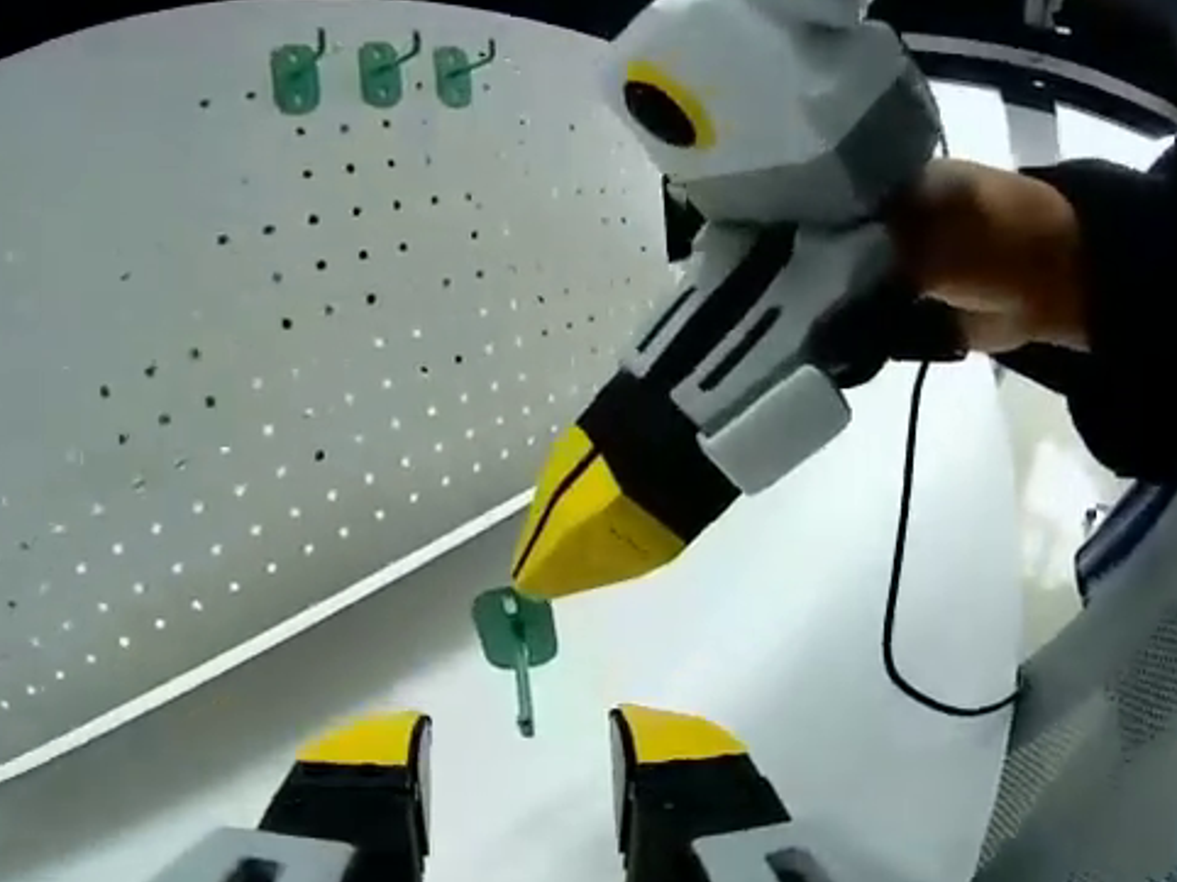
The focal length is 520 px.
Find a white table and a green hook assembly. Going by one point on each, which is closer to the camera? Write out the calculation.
White table: at (807, 668), depth ~ 22.0 cm
Green hook assembly: at (516, 638), depth ~ 15.1 cm
Comparison: 15.1 < 22.0
Closer to the camera: green hook assembly
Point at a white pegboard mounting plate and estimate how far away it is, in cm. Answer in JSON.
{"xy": [145, 401], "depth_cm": 20.4}
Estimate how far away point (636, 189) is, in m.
0.389
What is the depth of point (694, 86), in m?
0.083
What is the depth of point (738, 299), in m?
0.123
